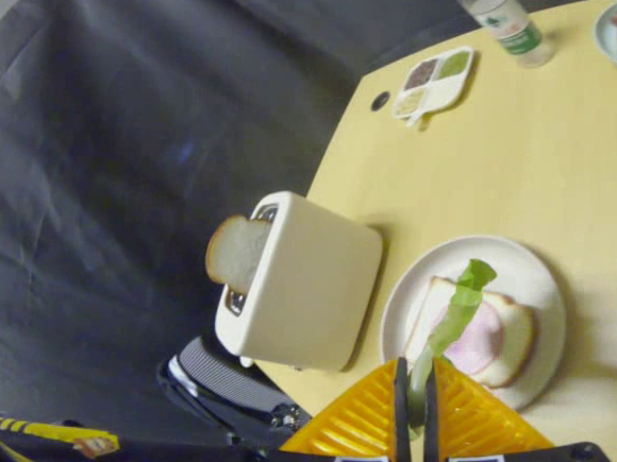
Operator: Compared to the round white plate seen at (526,269), how much farther from the lens is the cream toaster seen at (302,286)?
Robot: 6 in
Operator: I'd like the distance from the camera to the small divided sauce dish seen at (432,82).
Robot: 20 in
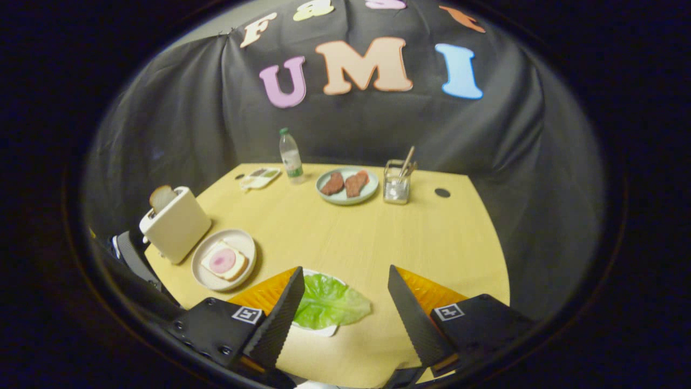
Operator: Compared to the small white tray seen at (324,330), how much farther from the lens is the pink round slice seen at (224,261)?
Robot: 4 in
Operator: I'd like the distance from the camera to the yellow table seen at (378,237).
Robot: 17 in
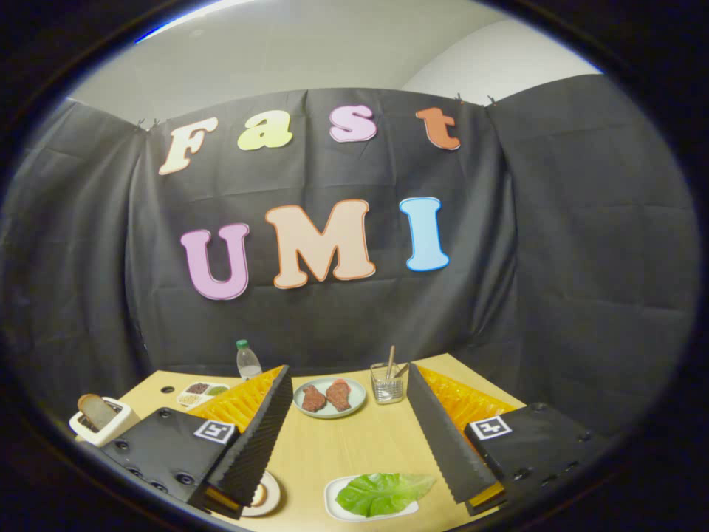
Operator: Compared to the pale wooden table seen at (348,450), how much farther from the lens is the pale blue-green round plate seen at (330,397)?
Robot: 8 in
Operator: I'd like the distance from the camera to the point at (275,294).
Robot: 33 in
